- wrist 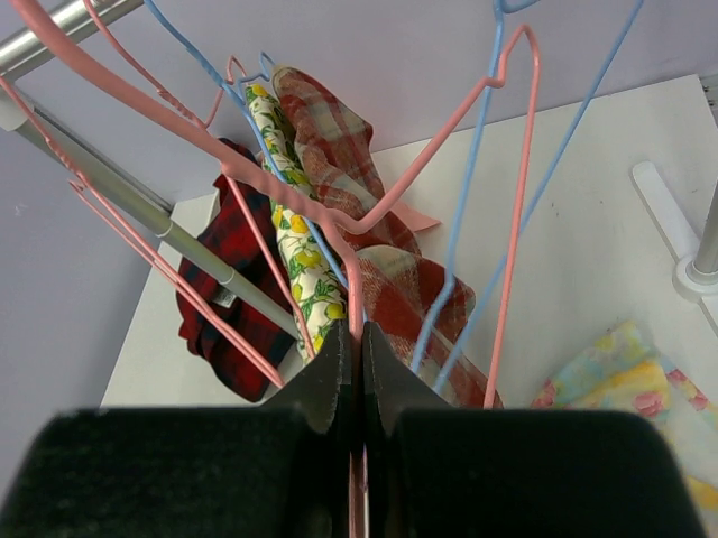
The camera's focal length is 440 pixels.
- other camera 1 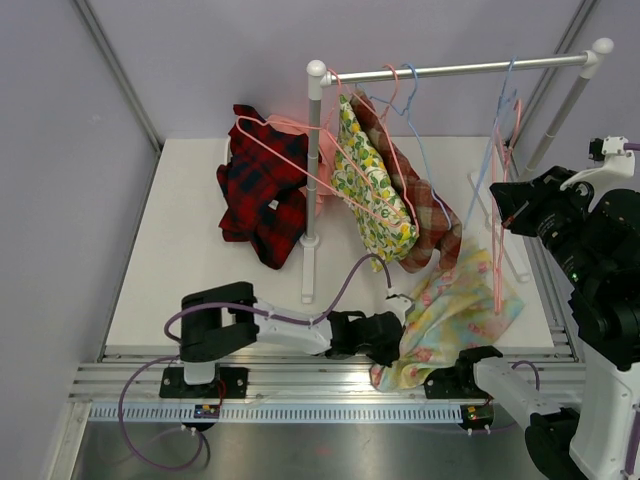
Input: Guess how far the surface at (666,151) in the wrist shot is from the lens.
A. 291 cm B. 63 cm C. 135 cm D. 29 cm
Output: B
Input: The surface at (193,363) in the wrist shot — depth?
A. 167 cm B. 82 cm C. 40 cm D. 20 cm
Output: B
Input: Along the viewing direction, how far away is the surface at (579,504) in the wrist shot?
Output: 3 cm.
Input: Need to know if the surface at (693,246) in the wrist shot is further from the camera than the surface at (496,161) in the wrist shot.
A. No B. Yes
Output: A
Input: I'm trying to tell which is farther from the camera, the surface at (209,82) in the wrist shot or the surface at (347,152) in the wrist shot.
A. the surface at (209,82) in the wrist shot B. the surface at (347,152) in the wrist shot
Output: A
